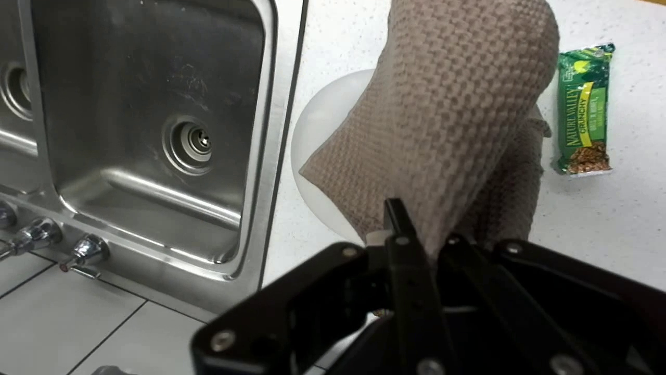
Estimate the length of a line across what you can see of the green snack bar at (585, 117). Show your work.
Actual size ≈ 12.9 cm
Edge pixels: (585, 175), (586, 48)
Apparent size = √((586 - 585)² + (175 - 48)²) = 127 px
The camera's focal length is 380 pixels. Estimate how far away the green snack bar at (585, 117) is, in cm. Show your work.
Depth = focal length × actual size / apparent size = 380 × 12.9 / 127 = 38.6 cm
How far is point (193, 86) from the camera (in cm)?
62.7
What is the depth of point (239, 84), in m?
0.596
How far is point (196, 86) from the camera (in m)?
0.626
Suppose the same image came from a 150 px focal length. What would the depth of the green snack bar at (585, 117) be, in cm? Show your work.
Depth = focal length × actual size / apparent size = 150 × 12.9 / 127 = 15.2 cm
